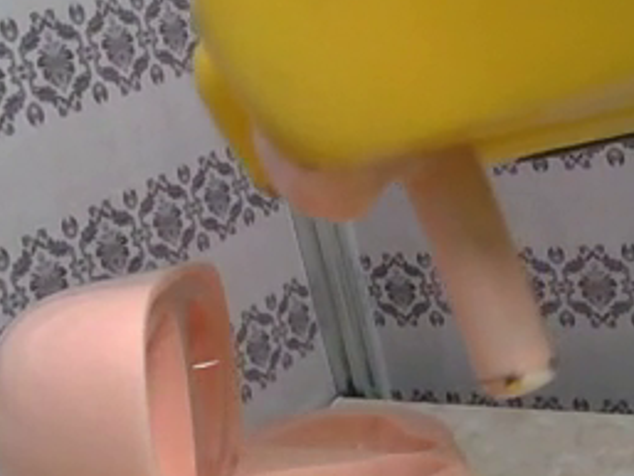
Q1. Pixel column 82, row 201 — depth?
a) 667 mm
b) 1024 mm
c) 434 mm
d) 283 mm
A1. a)

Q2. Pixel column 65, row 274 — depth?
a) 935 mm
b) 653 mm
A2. b)

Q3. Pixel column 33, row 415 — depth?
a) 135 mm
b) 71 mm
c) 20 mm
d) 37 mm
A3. b)

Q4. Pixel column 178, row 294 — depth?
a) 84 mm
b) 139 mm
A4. a)

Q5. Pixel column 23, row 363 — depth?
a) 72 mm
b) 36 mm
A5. a)

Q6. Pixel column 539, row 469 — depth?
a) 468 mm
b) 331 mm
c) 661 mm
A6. c)

